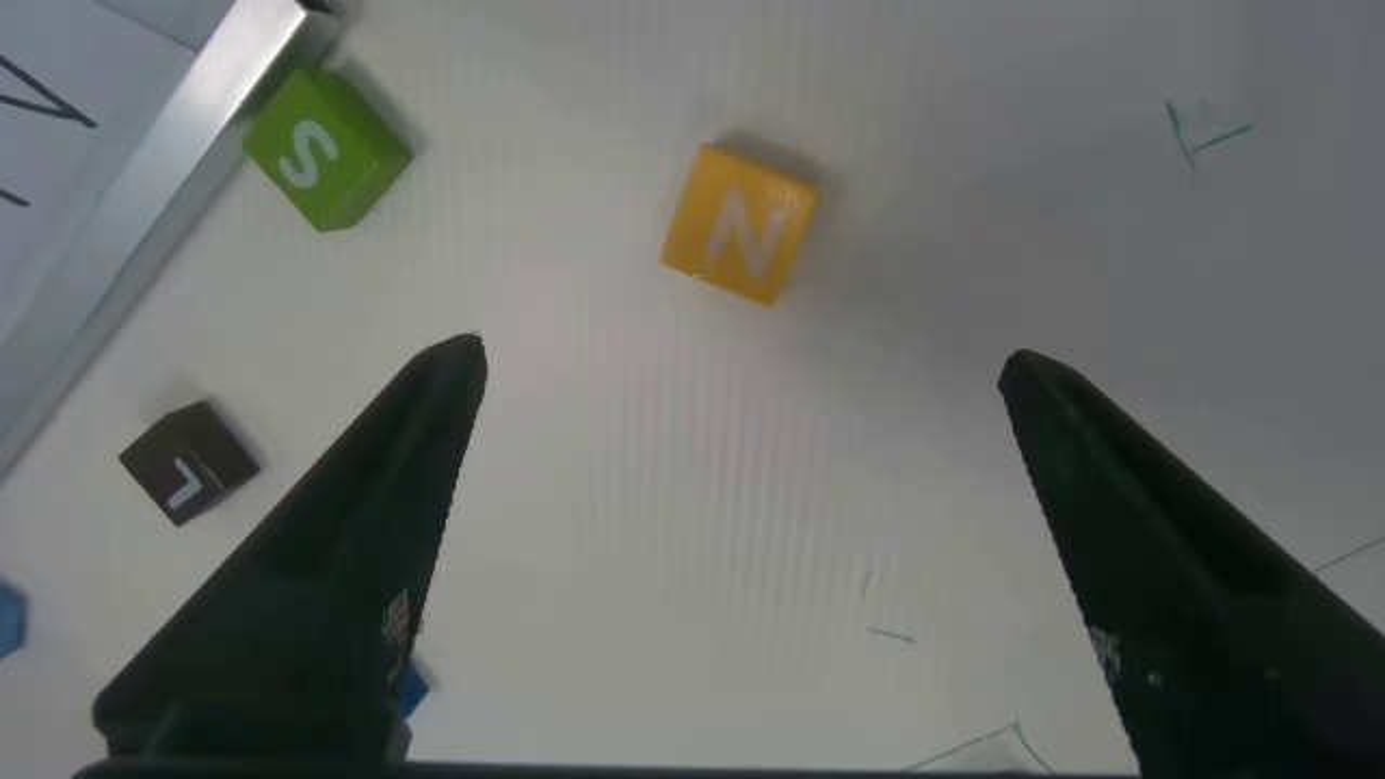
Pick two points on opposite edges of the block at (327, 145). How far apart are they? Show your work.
Real span ≈ 3.1 cm
Opposite edges: (281, 187), (369, 107)
Span in the image = √((369 - 281)² + (187 - 107)²) = 119 px
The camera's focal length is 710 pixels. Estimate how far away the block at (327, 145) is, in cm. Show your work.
Depth = focal length · real span / span in the image = 710 · 3.1 / 119 = 18.5 cm
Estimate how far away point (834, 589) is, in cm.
20.4
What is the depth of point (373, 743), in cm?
7.9
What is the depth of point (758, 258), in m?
0.16
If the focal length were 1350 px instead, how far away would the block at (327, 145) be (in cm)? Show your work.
Depth = focal length · real span / span in the image = 1350 · 3.1 / 119 = 35.2 cm
